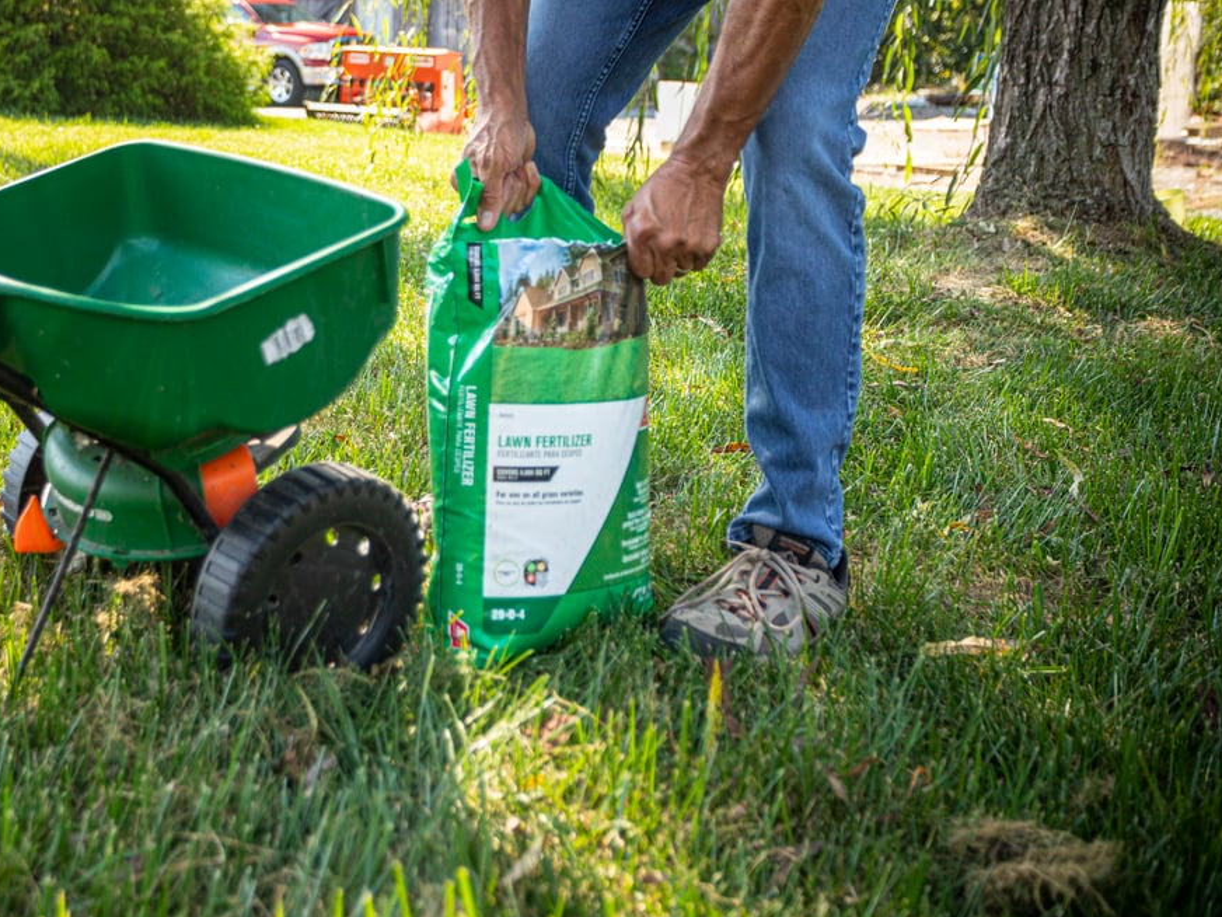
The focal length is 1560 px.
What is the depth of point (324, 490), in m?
1.49
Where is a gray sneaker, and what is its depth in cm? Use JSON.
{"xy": [760, 600], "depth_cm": 167.6}
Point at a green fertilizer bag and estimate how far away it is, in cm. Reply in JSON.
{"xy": [534, 426], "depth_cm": 161.1}
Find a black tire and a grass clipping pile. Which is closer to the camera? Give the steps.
Black tire: pixel (314, 569), depth ~ 151.7 cm
Grass clipping pile: pixel (1032, 865), depth ~ 129.0 cm
Compare the depths: 129.0 < 151.7
Answer: grass clipping pile
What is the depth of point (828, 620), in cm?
169.1
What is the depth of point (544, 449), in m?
1.61
